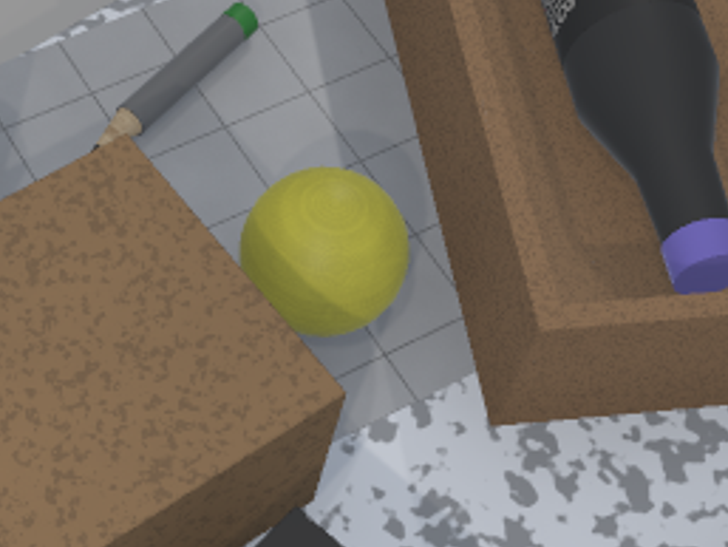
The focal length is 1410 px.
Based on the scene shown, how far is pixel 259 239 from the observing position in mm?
540

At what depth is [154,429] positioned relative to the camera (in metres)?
0.448

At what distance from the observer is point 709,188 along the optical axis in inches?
23.23

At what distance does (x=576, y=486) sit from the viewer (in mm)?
562

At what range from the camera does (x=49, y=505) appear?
0.428 meters

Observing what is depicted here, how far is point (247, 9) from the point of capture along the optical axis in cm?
65.0

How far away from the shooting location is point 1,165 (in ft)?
1.979

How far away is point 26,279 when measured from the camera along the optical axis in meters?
0.471

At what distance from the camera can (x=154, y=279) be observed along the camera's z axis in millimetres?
478
